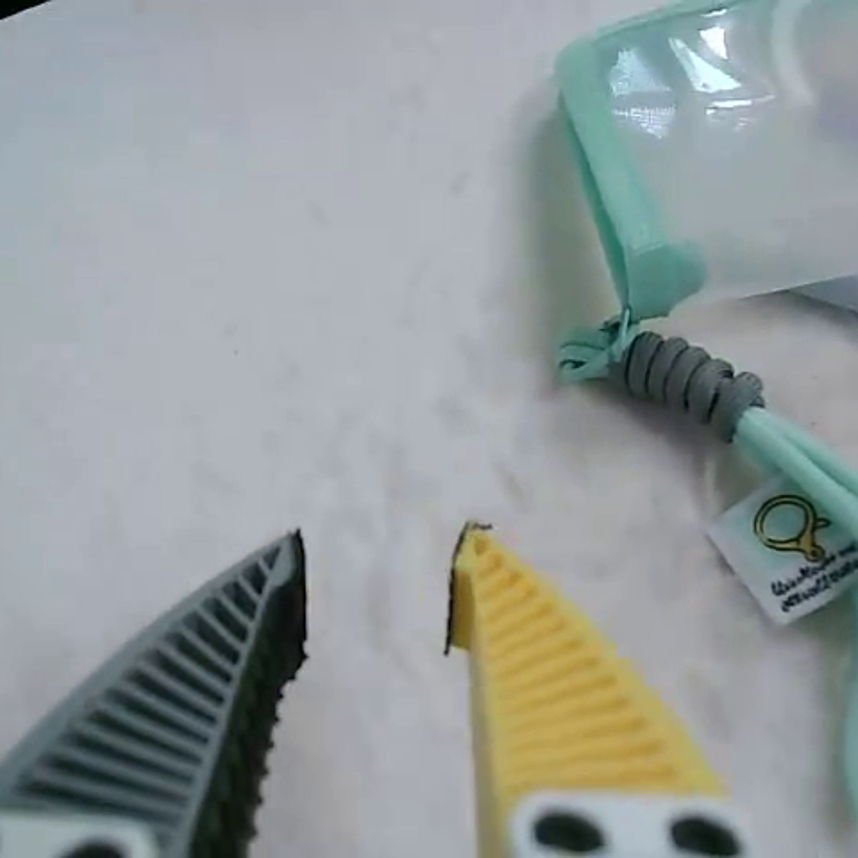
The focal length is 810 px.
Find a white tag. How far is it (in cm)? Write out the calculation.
Position in the image: (796, 562)
Opposite edges: (744, 584), (830, 517)
Span in pixels = sqrt((830 - 744)**2 + (584 - 517)**2) = 109 px
True span ~ 2.5 cm
Depth = focal length * true span / span in pixels = 810 * 2.5 / 109 = 18.6 cm
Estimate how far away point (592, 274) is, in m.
0.259
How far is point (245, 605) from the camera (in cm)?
11.6
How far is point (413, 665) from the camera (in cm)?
21.1
